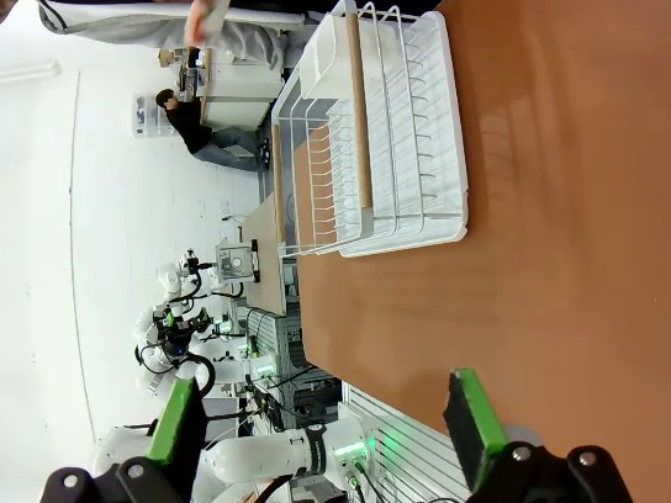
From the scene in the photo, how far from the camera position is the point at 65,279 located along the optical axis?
15.734 feet

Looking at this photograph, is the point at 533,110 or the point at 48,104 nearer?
the point at 533,110

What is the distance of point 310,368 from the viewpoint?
212.3 cm

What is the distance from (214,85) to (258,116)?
2.916 feet

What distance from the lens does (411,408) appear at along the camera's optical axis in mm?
694

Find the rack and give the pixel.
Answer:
[374,133]

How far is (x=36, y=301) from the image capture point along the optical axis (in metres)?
4.62

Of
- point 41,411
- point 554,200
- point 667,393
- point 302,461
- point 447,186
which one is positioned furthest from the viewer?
point 41,411

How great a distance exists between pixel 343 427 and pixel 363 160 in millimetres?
776

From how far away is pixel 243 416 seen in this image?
2566 millimetres

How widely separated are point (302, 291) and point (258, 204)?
468.3 centimetres

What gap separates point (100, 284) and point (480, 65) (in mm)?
5430

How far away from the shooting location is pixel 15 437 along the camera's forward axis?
13.913ft

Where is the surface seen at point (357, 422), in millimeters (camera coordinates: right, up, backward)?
(54, -423, -1057)

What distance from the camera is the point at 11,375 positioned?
4364 millimetres

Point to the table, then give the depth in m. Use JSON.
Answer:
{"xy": [577, 218], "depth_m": 0.386}

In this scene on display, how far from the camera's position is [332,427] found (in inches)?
41.45

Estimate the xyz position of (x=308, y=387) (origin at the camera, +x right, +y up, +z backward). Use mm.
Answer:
(-133, -682, -2176)

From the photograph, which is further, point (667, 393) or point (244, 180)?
point (244, 180)
